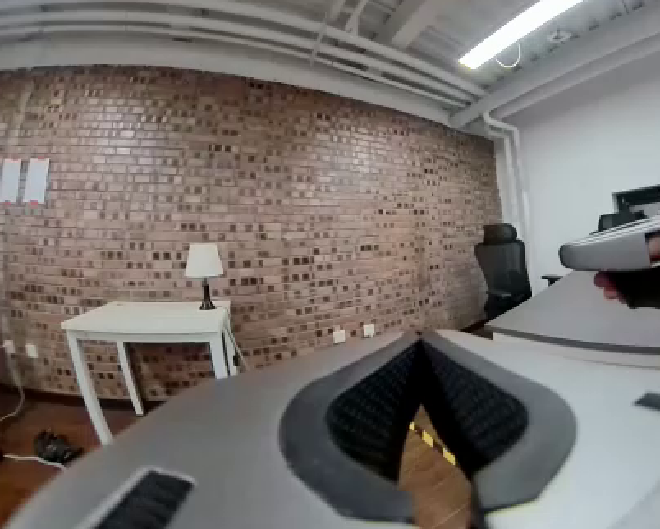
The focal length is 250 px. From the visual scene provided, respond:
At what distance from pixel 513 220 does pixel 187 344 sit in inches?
121.56

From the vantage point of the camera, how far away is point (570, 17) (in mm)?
711

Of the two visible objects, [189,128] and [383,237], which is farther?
[383,237]

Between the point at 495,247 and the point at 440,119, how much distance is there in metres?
1.465

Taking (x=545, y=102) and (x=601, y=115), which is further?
(x=545, y=102)

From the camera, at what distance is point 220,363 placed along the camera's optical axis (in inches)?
44.98

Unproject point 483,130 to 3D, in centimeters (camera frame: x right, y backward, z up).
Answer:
(168.5, -214.8, 149.7)

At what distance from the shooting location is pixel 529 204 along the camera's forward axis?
80.68 inches

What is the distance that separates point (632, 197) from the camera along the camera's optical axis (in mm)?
1069

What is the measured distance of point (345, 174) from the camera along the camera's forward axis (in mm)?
1843

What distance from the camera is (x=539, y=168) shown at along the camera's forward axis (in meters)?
1.851

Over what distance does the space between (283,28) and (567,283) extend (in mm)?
2590

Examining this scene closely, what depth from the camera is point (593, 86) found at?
3.469ft

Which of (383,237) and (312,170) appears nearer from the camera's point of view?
(312,170)

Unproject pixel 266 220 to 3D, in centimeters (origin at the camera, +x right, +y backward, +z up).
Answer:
(-43.3, -170.4, 28.2)

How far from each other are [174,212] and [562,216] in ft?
10.758

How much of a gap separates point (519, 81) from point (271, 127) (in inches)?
84.69

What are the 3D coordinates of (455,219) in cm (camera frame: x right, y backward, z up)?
(123.9, -222.0, 42.6)

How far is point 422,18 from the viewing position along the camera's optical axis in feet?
3.480

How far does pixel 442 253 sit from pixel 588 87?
7.549 ft

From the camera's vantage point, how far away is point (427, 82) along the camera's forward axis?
1.625 metres
